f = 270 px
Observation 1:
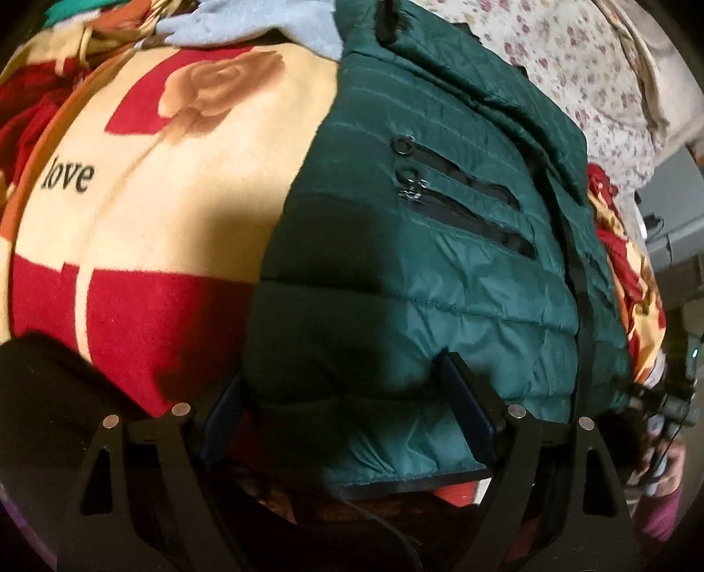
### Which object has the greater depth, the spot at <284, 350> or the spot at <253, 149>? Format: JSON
{"result": "spot at <253, 149>"}

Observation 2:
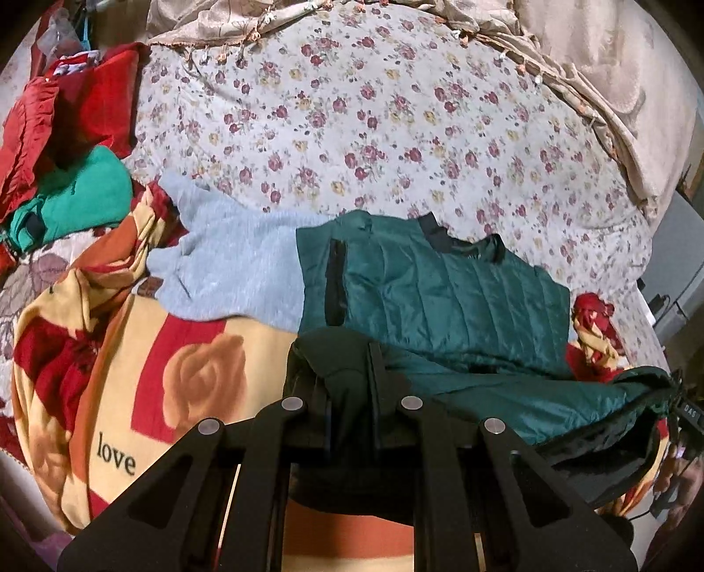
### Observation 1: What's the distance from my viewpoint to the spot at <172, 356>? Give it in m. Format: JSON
{"result_m": 0.093}

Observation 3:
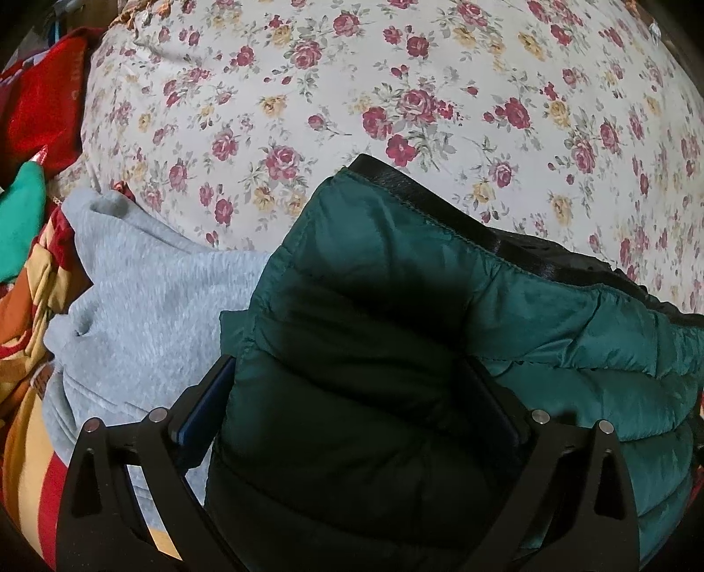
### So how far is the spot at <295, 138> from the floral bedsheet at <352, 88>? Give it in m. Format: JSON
{"result_m": 0.061}

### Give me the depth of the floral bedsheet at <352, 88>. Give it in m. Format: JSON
{"result_m": 0.169}

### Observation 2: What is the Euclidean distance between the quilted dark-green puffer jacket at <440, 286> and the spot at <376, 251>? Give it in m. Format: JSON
{"result_m": 0.090}

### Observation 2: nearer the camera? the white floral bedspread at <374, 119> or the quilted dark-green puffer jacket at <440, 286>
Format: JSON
{"result": "quilted dark-green puffer jacket"}

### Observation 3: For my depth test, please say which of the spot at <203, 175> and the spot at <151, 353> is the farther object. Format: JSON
{"result": "spot at <203, 175>"}

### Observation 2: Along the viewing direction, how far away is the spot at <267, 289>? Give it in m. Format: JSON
{"result_m": 0.306}

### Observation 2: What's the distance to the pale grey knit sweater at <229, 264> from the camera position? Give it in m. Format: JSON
{"result_m": 0.356}

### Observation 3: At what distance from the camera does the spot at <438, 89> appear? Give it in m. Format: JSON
{"result_m": 0.153}

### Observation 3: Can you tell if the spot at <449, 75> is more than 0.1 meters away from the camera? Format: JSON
{"result": true}

